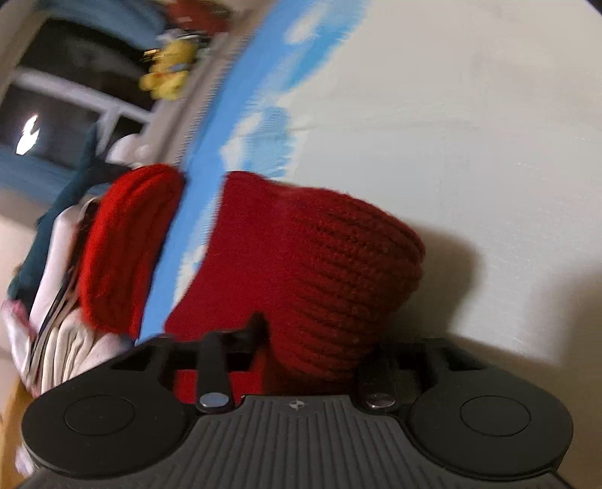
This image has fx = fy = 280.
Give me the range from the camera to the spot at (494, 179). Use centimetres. Approx. 10.6 cm.
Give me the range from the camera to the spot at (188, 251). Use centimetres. Approx. 53.2 cm.
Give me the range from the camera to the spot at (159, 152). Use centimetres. Approx. 110.0 cm.
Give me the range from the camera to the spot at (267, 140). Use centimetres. Approx. 35.2 cm.
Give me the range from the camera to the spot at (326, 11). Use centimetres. Approx. 36.9 cm.
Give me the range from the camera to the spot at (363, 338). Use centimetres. Approx. 7.9 cm.
